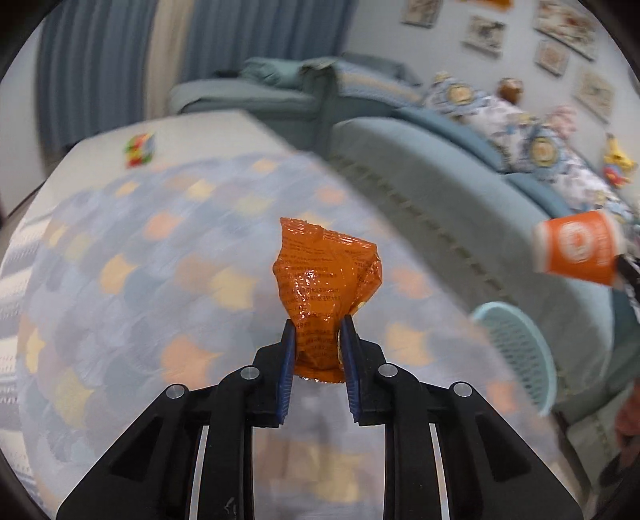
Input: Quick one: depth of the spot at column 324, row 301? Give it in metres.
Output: 0.12 metres
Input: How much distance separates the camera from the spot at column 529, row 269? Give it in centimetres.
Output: 56 centimetres
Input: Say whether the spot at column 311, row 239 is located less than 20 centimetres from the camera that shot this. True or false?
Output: true
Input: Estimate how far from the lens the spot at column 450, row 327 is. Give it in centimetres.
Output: 26 centimetres
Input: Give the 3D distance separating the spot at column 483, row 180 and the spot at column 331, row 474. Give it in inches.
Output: 37 inches
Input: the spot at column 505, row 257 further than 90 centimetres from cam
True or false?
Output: false
